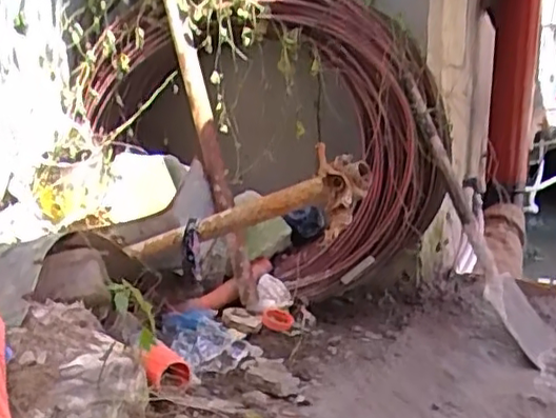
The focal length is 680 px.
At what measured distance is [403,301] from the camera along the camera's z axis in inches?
78.10

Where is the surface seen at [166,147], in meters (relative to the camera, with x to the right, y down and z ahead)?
(-0.279, -0.153, 1.704)

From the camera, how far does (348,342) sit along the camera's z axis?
1.656 meters

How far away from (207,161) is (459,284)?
2.998ft

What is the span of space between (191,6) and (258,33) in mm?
176

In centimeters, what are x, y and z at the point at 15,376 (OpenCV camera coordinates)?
(-38.9, 24.8, 99.9)

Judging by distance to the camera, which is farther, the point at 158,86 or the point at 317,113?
the point at 317,113

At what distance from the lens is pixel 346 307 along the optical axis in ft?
6.209

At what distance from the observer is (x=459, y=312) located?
187.7 centimetres

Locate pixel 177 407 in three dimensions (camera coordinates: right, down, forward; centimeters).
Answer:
(-18.8, 37.3, 126.9)

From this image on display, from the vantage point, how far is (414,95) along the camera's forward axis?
1.561 meters

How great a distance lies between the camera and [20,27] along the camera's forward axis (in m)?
1.506

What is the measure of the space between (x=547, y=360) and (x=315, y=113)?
820 mm

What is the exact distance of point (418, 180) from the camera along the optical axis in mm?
1699

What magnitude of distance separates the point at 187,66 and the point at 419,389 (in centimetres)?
83.4

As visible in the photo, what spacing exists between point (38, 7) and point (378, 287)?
1.121 m

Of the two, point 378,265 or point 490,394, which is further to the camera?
point 378,265

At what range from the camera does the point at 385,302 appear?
190.8cm

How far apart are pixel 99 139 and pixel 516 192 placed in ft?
5.740

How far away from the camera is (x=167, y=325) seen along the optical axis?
1546 millimetres

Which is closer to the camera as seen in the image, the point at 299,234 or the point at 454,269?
the point at 299,234

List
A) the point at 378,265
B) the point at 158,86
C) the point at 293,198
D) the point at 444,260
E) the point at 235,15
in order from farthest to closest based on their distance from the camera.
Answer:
the point at 444,260 > the point at 378,265 > the point at 158,86 > the point at 235,15 > the point at 293,198

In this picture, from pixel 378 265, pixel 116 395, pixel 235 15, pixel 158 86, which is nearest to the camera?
pixel 116 395
